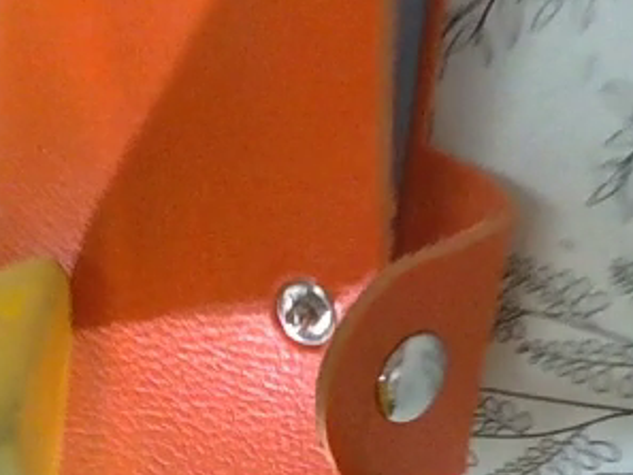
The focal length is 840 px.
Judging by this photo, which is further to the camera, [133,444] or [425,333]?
[133,444]

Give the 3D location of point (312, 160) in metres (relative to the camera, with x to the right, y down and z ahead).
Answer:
(0.000, -0.009, 0.095)

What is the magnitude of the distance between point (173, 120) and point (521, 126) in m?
0.043

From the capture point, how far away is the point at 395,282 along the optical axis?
85 mm

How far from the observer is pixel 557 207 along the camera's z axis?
9.9 centimetres

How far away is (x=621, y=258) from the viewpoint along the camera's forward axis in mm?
96

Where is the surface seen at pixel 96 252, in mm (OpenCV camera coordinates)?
(-31, 2, 117)

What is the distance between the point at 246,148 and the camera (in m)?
0.100

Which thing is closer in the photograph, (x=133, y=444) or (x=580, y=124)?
(x=580, y=124)

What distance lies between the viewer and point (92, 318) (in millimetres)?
120

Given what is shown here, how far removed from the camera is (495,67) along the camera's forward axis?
0.324 feet

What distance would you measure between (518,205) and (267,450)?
0.143ft

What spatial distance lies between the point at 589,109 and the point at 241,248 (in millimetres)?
44

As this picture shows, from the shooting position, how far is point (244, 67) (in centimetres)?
9.8

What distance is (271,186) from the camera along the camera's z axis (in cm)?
9.9

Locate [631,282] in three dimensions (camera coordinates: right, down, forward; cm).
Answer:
(3.7, 0.5, 9.6)

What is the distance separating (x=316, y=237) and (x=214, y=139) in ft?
0.059

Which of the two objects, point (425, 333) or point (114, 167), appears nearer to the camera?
point (425, 333)

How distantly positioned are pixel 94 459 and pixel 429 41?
0.077m

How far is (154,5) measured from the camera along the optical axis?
10.3 cm

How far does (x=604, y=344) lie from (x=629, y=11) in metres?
0.039
